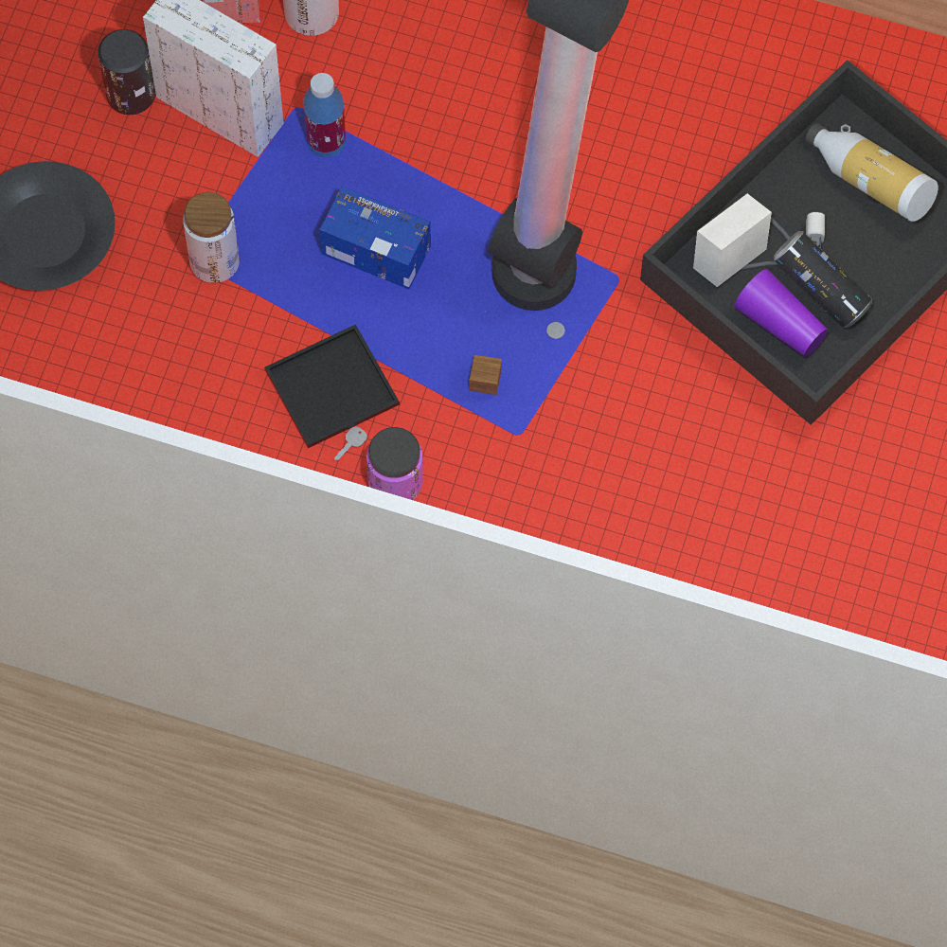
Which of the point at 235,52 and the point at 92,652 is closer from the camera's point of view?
the point at 235,52

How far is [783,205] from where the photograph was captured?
448.9cm

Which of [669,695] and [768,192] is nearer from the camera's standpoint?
[669,695]

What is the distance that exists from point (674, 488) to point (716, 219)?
35.6 centimetres

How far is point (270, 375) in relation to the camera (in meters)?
4.381

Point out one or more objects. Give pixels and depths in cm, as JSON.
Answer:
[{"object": "key", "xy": [352, 440], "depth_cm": 435.5}, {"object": "plate", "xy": [52, 225], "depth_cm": 447.1}]

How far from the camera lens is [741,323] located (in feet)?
14.509

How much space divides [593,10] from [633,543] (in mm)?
749

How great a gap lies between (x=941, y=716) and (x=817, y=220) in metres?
0.801

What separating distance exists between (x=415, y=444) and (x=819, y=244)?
0.621 metres

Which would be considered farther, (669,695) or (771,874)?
(771,874)

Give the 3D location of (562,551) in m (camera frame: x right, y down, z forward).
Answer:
(0.101, 0.089, 3.874)

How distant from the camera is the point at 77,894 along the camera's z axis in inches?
189.48

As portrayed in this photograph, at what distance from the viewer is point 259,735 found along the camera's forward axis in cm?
486.8

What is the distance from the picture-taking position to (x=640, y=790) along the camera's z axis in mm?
4539

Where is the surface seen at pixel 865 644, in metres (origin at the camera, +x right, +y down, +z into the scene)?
(0.443, 0.193, 3.833)

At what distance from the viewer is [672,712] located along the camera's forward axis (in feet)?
13.829

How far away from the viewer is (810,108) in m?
4.483
